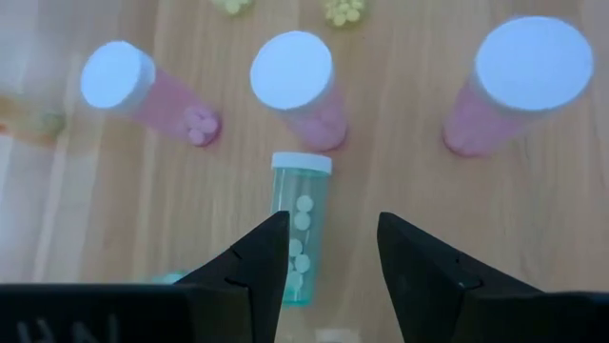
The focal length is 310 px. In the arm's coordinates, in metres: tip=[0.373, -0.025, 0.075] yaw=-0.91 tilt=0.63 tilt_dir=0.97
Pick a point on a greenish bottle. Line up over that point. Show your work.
Greenish bottle: pixel (302, 237)
Spot straight below the gripper: (346, 233)
Error right in the picture ≈ -0.017 m
Error up in the picture ≈ -0.002 m
Picture right, in the arm's axes = (cos(yaw), sin(yaw)) = (cos(-0.91), sin(-0.91)) = (0.614, -0.790)
Picture up, in the arm's axes = (-sin(yaw), cos(yaw)) = (0.790, 0.614)
Move = error right × picture right + error up × picture up = -0.017 × (0.614, -0.790) + (-0.002) × (0.790, 0.614) = (-0.012, 0.012) m
Target = tip + move = (0.373, -0.025) + (-0.012, 0.012) = (0.361, -0.013) m
Distance to move = √((-0.012)² + 0.012²) = 0.017 m
Lined up to begin with (within 0.02 m)? 0.017 < 0.02, so yes
